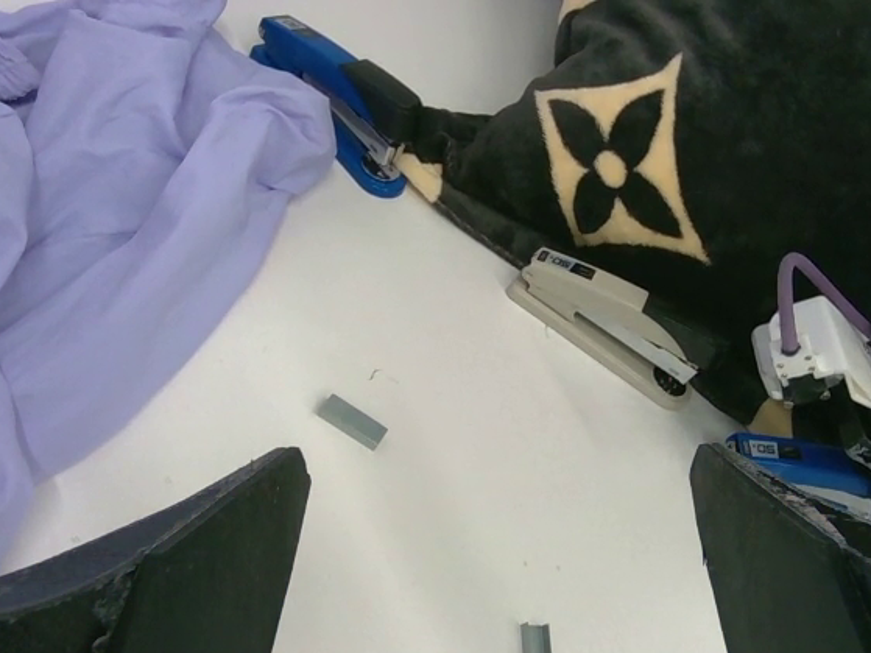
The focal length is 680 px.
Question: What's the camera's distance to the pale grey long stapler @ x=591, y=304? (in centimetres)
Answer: 45.6 centimetres

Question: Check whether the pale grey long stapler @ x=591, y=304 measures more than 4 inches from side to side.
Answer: No

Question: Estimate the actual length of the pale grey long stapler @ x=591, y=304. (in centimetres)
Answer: 13.5 centimetres

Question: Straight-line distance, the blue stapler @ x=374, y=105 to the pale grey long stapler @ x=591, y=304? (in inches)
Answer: 7.6 inches

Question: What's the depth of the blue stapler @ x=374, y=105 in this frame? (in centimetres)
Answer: 43.6 centimetres

